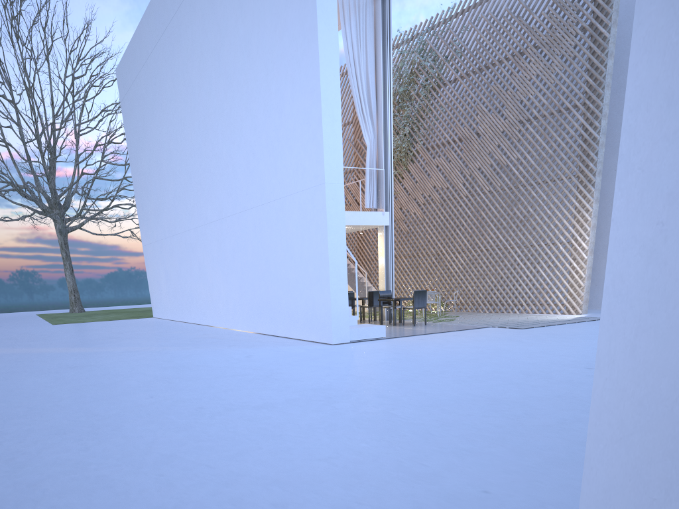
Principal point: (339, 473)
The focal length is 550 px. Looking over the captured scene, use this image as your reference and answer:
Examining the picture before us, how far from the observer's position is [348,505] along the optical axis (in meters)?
1.52

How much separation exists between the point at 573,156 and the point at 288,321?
4266 millimetres

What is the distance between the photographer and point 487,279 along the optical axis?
8258 mm

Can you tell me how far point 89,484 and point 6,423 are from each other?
49.5 inches

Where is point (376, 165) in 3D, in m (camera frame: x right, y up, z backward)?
(0.49, 4.02, -7.11)

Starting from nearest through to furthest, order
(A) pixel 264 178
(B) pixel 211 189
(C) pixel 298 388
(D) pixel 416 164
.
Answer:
(C) pixel 298 388, (A) pixel 264 178, (B) pixel 211 189, (D) pixel 416 164

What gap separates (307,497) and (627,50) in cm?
859

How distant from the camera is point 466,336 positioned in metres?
5.44

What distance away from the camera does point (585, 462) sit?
0.73 m

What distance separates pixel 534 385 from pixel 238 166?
4.96 metres

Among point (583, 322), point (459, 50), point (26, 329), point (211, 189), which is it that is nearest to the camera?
point (583, 322)

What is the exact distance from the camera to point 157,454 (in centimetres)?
207

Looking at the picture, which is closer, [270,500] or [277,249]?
[270,500]

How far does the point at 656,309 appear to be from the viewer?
610 millimetres

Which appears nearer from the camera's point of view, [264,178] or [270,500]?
[270,500]

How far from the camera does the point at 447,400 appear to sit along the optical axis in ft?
8.94

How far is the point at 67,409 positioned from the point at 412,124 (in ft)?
26.9

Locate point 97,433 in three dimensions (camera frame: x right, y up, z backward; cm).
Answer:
(-107, 18, -241)

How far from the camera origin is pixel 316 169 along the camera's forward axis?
4825 millimetres

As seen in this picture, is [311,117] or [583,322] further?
[583,322]

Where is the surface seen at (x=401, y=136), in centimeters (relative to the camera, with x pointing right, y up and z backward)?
(102, 554, -896)

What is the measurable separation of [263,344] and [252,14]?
10.2ft

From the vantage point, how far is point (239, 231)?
260 inches
